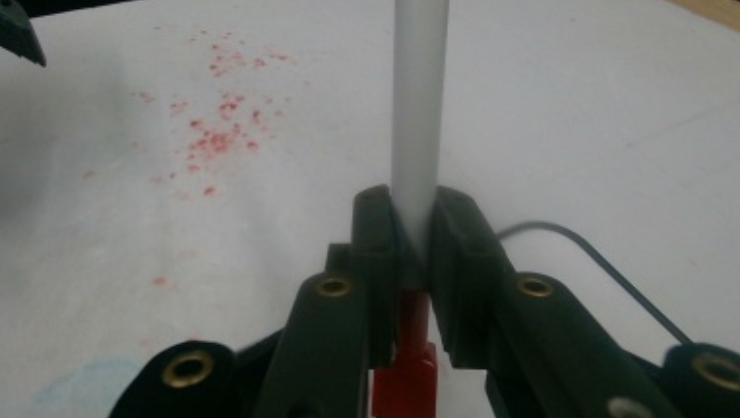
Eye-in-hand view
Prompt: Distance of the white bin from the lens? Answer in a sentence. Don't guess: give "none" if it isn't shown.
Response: none

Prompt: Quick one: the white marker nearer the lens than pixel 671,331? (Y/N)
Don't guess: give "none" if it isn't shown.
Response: Y.

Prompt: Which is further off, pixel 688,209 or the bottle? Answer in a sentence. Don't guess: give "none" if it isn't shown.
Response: none

